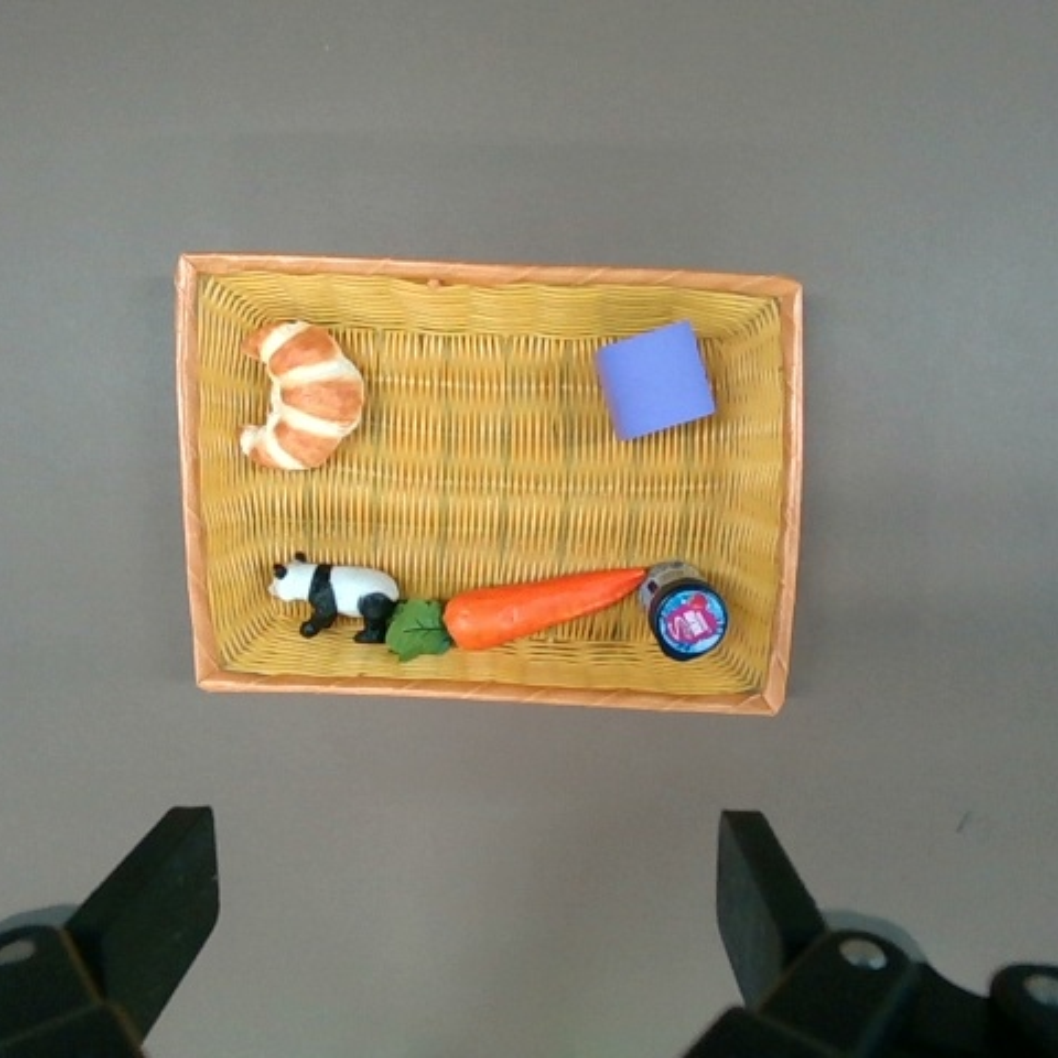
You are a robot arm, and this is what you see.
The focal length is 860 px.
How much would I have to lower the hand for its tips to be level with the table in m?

The drop is 0.461 m.

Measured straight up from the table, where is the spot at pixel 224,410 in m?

Its height is 0.031 m.

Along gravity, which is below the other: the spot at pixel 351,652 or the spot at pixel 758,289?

The spot at pixel 351,652 is lower.

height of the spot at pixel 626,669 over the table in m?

Its height is 0.040 m.

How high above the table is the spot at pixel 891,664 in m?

Its height is 0.000 m.

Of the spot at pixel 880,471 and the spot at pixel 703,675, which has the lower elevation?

The spot at pixel 880,471 is lower.

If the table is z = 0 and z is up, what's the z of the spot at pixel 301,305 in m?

It's 0.026 m up.

